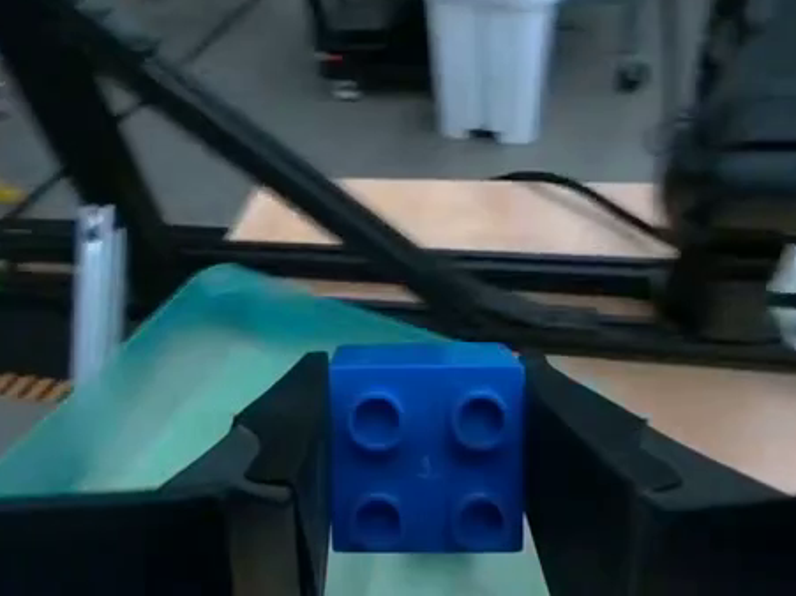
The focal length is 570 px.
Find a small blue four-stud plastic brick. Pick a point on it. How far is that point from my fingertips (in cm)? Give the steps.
Where the fingertips would meet: at (427, 379), depth ≈ 10.9 cm
Small blue four-stud plastic brick: at (424, 447), depth ≈ 9.3 cm
Forward = object depth - fingertip depth = 9.3 - 10.9 = -1.6 cm
Right of the fingertips ≈ -0.2 cm
Down from the fingertips ≈ 0.8 cm
Straight-line distance = √(forward² + right² + down²) = √((-1.6)² + (-0.2)² + 0.8²) = 1.8 cm
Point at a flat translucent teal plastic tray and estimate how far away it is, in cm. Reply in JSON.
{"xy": [143, 404], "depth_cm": 34.6}
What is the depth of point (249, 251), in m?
0.425
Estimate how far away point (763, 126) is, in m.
0.246
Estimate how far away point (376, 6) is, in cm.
215.4
